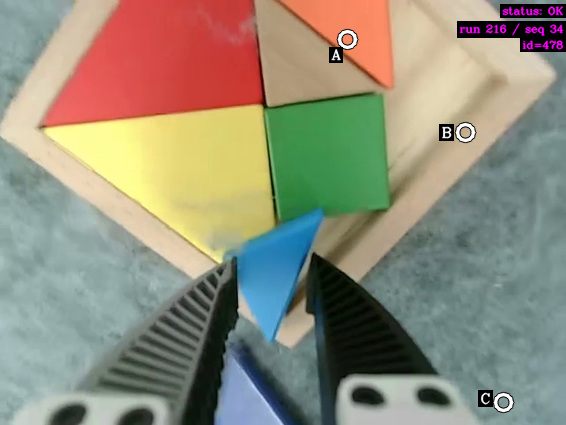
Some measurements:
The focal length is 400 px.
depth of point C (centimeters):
15.8
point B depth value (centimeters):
12.6
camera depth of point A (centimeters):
11.4
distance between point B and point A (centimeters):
4.8
